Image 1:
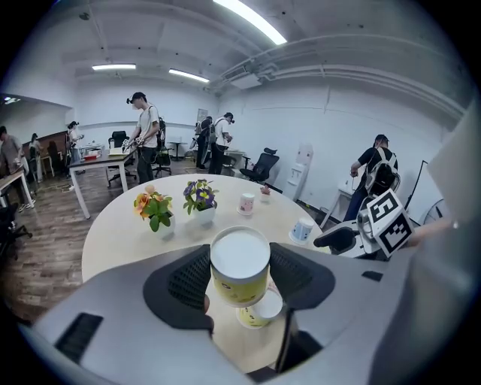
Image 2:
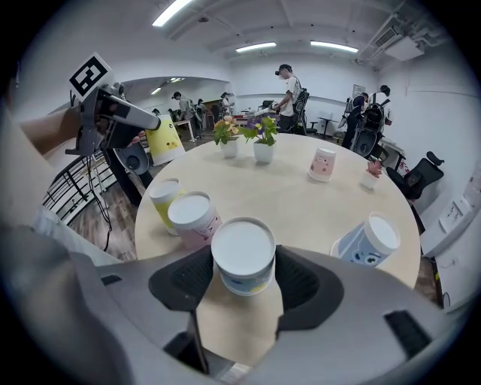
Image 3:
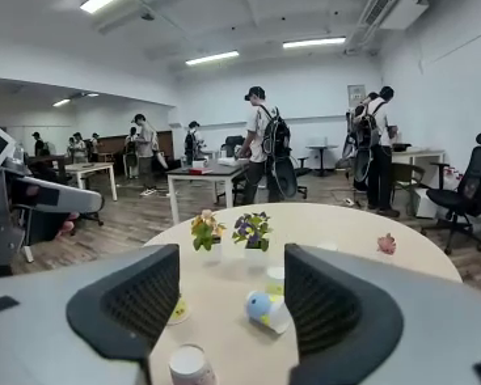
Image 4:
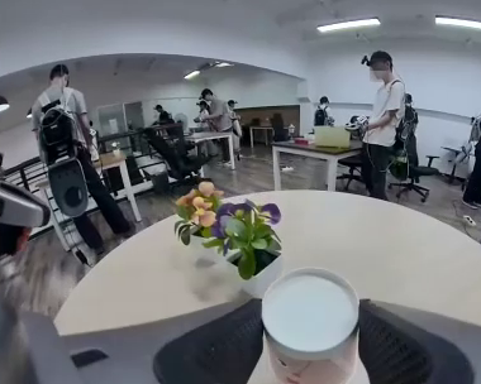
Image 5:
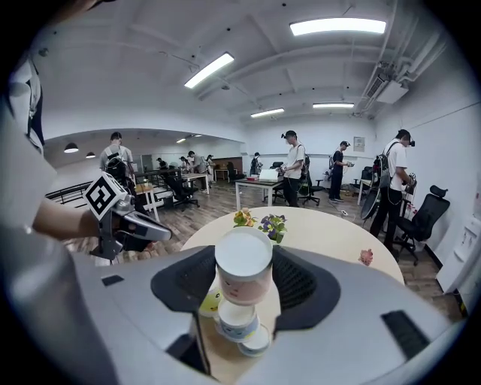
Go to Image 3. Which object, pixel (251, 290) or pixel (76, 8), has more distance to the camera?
That's pixel (76, 8).
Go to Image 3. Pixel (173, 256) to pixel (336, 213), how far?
Straight line: 0.918 meters.
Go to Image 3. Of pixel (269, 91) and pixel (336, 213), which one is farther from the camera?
Pixel (269, 91), I'd say.
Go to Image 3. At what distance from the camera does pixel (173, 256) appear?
I'd estimate 0.099 meters.
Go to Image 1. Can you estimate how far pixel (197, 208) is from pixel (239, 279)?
I'd say 0.315 meters.
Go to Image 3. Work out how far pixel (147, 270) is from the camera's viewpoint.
Around 0.077 meters.
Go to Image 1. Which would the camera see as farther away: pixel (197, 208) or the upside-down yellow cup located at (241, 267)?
My answer is pixel (197, 208).
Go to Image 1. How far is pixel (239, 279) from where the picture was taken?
0.071 meters or so.
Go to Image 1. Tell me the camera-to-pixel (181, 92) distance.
3.264 meters, roughly.
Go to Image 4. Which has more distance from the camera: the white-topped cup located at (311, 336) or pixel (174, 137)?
That's pixel (174, 137).
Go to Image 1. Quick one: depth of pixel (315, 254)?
It's about 0.057 meters away.
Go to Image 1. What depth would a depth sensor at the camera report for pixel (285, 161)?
Close to 2.558 meters.
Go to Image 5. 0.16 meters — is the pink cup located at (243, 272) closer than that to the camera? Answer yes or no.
Yes.
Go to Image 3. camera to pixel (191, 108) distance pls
I'd say 5.276 meters.
